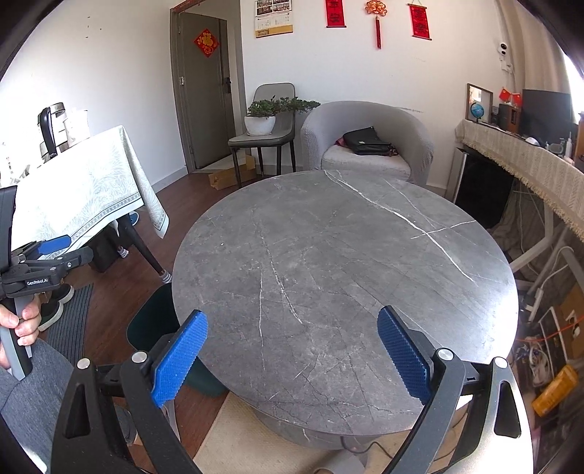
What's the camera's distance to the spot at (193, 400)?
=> About 1.7 ft
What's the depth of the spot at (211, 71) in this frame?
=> About 6.4 ft
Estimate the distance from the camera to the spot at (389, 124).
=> About 3.9 ft
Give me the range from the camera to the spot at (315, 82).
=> About 4.4 ft
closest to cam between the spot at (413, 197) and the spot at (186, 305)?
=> The spot at (186, 305)
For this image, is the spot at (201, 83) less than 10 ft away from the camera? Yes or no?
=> Yes
